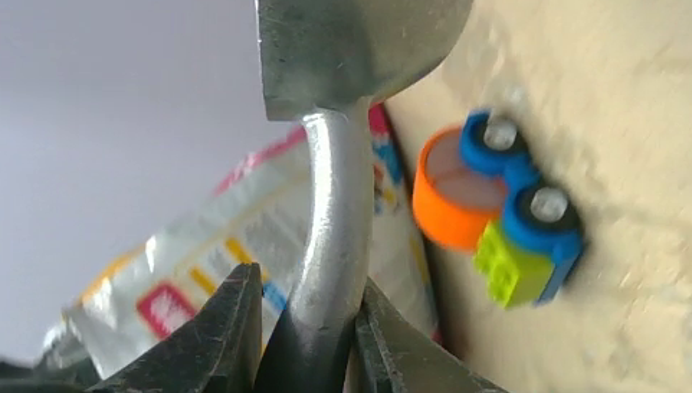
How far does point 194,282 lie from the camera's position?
46.4cm

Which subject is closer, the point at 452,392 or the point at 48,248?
the point at 452,392

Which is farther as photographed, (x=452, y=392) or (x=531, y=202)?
(x=531, y=202)

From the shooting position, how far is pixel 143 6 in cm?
88.0

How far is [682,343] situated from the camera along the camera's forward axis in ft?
0.804

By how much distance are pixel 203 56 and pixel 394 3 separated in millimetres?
833

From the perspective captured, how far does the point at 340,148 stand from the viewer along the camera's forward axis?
0.384 ft

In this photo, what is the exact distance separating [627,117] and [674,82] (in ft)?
0.093

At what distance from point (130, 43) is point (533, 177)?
2.381 feet

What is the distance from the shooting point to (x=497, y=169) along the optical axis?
0.313 metres

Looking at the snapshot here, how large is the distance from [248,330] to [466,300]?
14.82 inches

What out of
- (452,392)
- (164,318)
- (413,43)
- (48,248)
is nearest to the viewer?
(452,392)

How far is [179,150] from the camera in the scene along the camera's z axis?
88.9cm

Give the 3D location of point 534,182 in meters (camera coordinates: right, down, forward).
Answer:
(0.089, -0.007, 0.304)

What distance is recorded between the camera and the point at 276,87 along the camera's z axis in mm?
113

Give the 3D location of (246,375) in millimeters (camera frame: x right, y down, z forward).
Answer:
(-17, 31, 108)

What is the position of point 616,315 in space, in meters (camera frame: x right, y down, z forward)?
(0.120, 0.053, 0.283)

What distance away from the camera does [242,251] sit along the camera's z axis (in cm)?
45.8

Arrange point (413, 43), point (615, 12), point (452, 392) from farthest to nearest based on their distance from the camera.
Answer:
point (615, 12), point (413, 43), point (452, 392)

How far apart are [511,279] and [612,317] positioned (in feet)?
0.154

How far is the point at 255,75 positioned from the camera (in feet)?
2.990

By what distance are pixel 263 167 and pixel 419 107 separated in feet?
0.413
